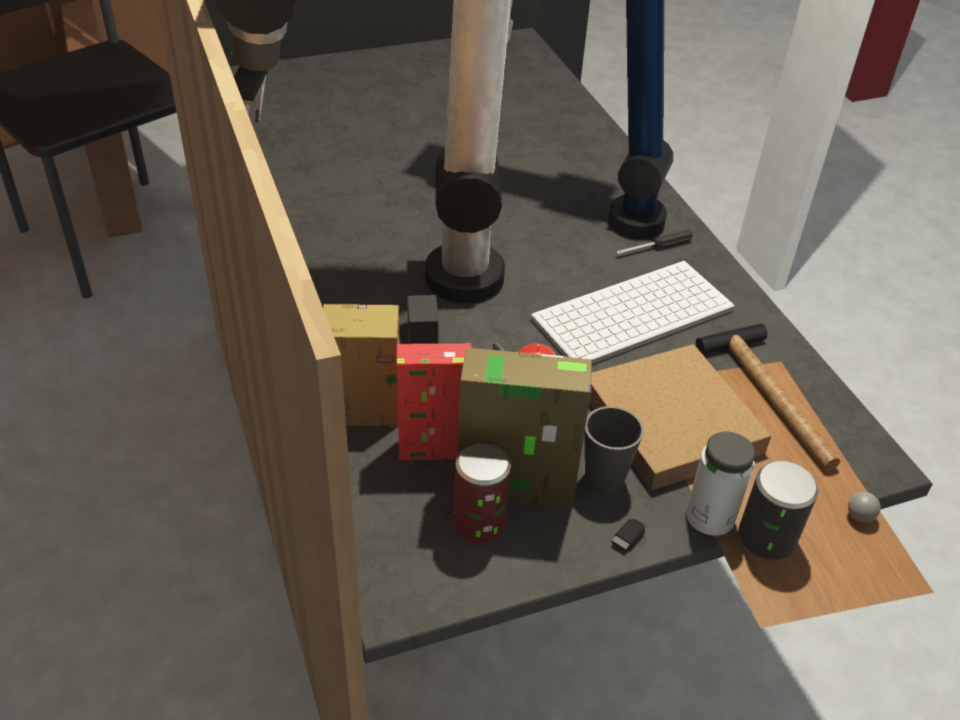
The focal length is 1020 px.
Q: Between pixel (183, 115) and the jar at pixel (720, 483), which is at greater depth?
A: pixel (183, 115)
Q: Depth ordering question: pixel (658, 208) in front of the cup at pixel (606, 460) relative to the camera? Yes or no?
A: no
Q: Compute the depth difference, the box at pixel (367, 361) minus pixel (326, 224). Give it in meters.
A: about -0.43 m
